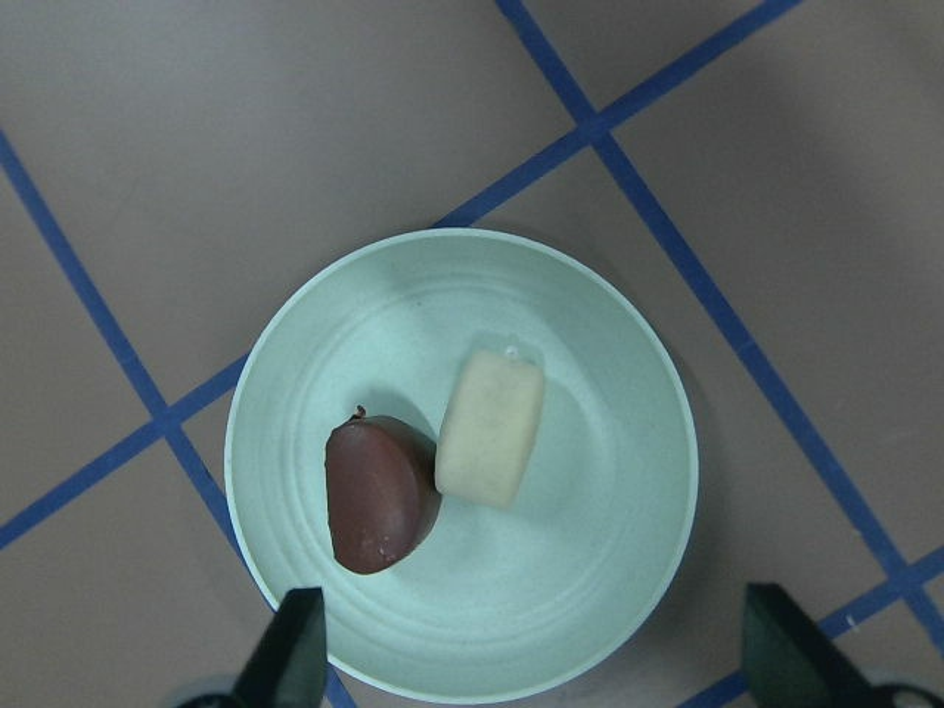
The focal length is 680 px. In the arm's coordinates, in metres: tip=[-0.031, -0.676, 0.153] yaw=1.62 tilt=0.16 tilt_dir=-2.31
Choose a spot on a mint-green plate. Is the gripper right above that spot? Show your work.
Mint-green plate: at (516, 598)
Where the gripper would land: (539, 486)
Error right in the picture ≈ -0.010 m
Error up in the picture ≈ -0.050 m
Picture right, in the arm's axes = (cos(yaw), sin(yaw)) = (cos(1.62), sin(1.62)) = (-0.049, 0.999)
Picture up, in the arm's axes = (-sin(yaw), cos(yaw)) = (-0.999, -0.049)
Move = error right × picture right + error up × picture up = -0.010 × (-0.049, 0.999) + (-0.050) × (-0.999, -0.049) = (0.050, -0.008) m
New position = tip + move = (-0.031, -0.676) + (0.050, -0.008) = (0.019, -0.684) m
Length of the move = √(0.050² + (-0.008)²) = 0.051 m
Lined up (within 0.02 m)? 0.051 ≥ 0.02, so no
